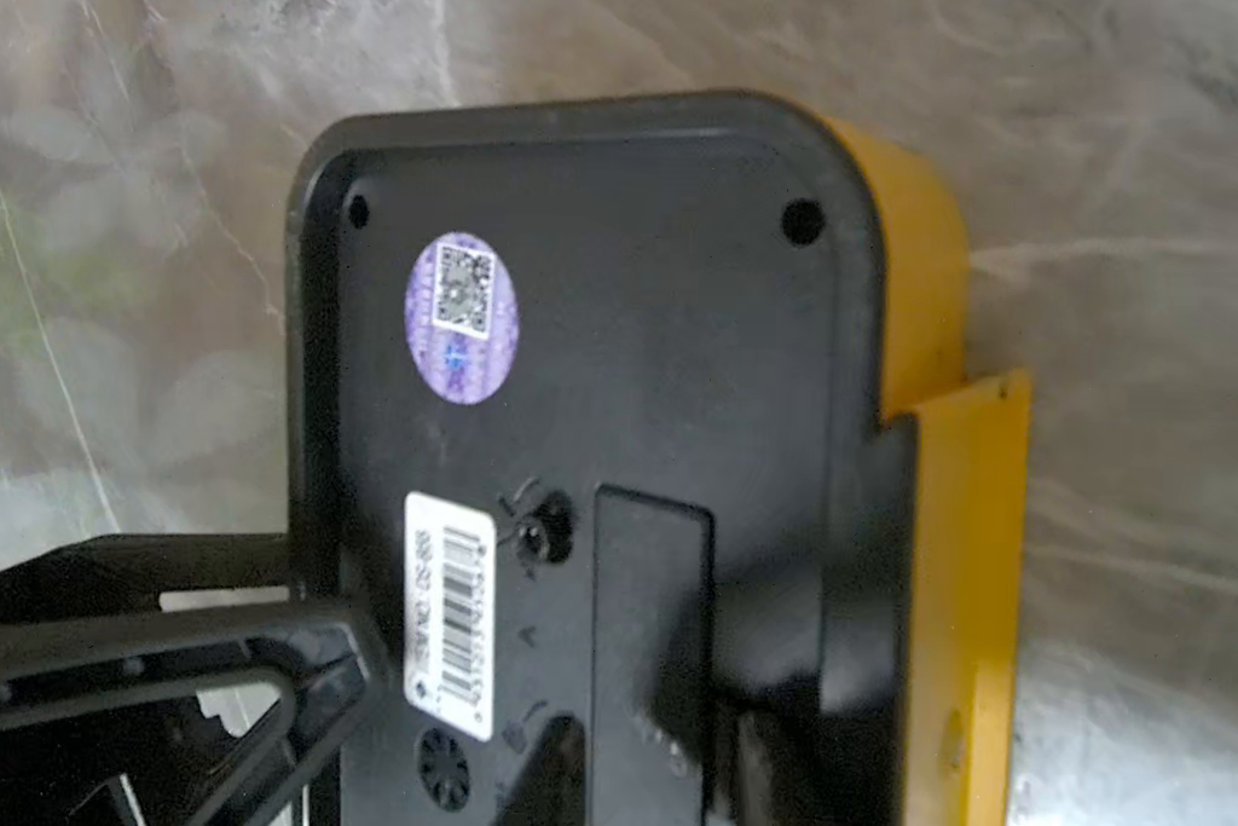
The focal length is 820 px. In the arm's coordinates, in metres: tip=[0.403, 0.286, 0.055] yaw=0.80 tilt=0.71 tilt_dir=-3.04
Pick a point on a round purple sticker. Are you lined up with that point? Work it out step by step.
Round purple sticker: pixel (462, 323)
Spot straight below the gripper: (692, 735)
Offset right in the image ≈ -0.040 m
Offset up in the image ≈ 0.046 m
Image right, in the arm's axes = (cos(yaw), sin(yaw)) = (cos(0.80), sin(0.80)) = (0.697, 0.717)
Image up, in the arm's axes = (-sin(yaw), cos(yaw)) = (-0.717, 0.697)
Move = offset right * image right + offset up * image up = -0.040 * (0.697, 0.717) + 0.046 * (-0.717, 0.697) = (-0.061, 0.003) m
New position = tip + move = (0.403, 0.286) + (-0.061, 0.003) = (0.342, 0.289) m
Length of the move = sqrt((-0.061)^2 + 0.003^2) = 0.061 m
Lined up (within 0.02 m)? 0.061 >= 0.02, so no
